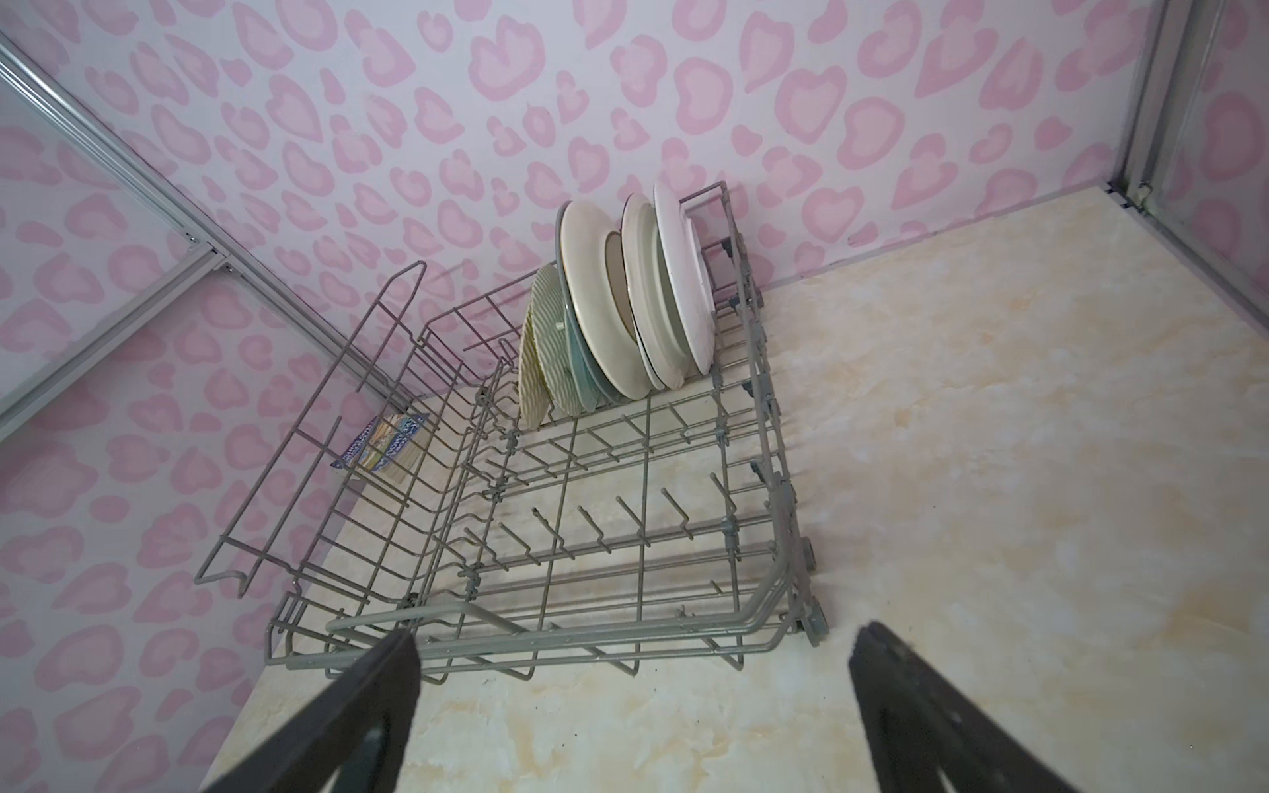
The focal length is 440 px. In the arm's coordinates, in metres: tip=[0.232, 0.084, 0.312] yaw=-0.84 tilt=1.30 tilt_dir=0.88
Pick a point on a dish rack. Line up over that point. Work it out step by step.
Dish rack: pixel (676, 566)
Going straight down, the gripper lands: below the picture
Error right in the picture ≈ -0.100 m
Error up in the picture ≈ 0.167 m
Picture right, in the arm's axes = (cos(yaw), sin(yaw)) = (cos(-0.84), sin(-0.84)) = (0.667, -0.745)
Picture up, in the arm's axes = (-sin(yaw), cos(yaw)) = (0.745, 0.667)
Move = error right × picture right + error up × picture up = -0.100 × (0.667, -0.745) + 0.167 × (0.745, 0.667) = (0.058, 0.186) m
New position = tip + move = (0.232, 0.084) + (0.058, 0.186) = (0.290, 0.270) m
Distance to move = √(0.058² + 0.186²) = 0.195 m
Lined up before the move (within 0.02 m)? 0.195 ≥ 0.02, so no
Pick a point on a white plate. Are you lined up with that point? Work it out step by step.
White plate: pixel (685, 262)
Going straight down, the gripper lands: below the picture
Error right in the picture ≈ 0.001 m
Error up in the picture ≈ 0.344 m
Picture right, in the arm's axes = (cos(yaw), sin(yaw)) = (cos(-0.84), sin(-0.84)) = (0.667, -0.745)
Picture up, in the arm's axes = (-sin(yaw), cos(yaw)) = (0.745, 0.667)
Move = error right × picture right + error up × picture up = 0.001 × (0.667, -0.745) + 0.344 × (0.745, 0.667) = (0.257, 0.229) m
New position = tip + move = (0.232, 0.084) + (0.257, 0.229) = (0.489, 0.313) m
Distance to move = √(0.257² + 0.229²) = 0.344 m
Lined up (within 0.02 m)? 0.344 ≥ 0.02, so no
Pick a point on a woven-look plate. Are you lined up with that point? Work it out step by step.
Woven-look plate: pixel (548, 299)
Going straight down, the gripper lands: below the picture
Error right in the picture ≈ -0.153 m
Error up in the picture ≈ 0.391 m
Picture right, in the arm's axes = (cos(yaw), sin(yaw)) = (cos(-0.84), sin(-0.84)) = (0.667, -0.745)
Picture up, in the arm's axes = (-sin(yaw), cos(yaw)) = (0.745, 0.667)
Move = error right × picture right + error up × picture up = -0.153 × (0.667, -0.745) + 0.391 × (0.745, 0.667) = (0.189, 0.375) m
New position = tip + move = (0.232, 0.084) + (0.189, 0.375) = (0.421, 0.459) m
Distance to move = √(0.189² + 0.375²) = 0.420 m
Lined up (within 0.02 m)? 0.420 ≥ 0.02, so no
